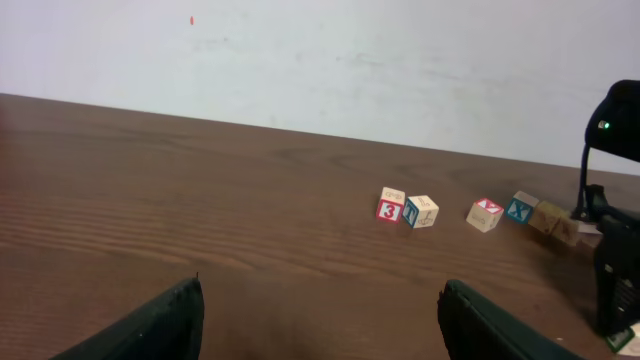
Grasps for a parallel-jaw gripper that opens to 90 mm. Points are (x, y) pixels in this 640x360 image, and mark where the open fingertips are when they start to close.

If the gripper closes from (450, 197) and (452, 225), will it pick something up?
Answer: No

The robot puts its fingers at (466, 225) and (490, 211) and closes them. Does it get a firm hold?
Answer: Yes

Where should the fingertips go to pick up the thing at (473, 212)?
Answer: [[470, 228], [502, 219]]

